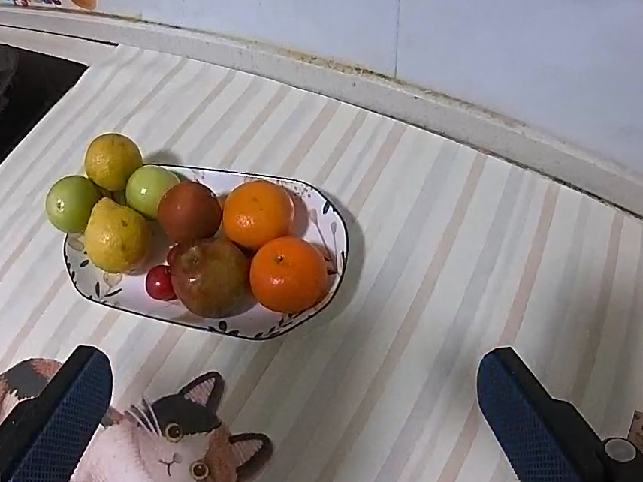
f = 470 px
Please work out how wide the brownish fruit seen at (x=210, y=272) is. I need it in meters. 0.06
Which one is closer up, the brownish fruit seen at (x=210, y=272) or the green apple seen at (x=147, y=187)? brownish fruit
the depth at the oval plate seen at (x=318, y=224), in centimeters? 41
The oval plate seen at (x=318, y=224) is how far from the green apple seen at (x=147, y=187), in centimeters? 16
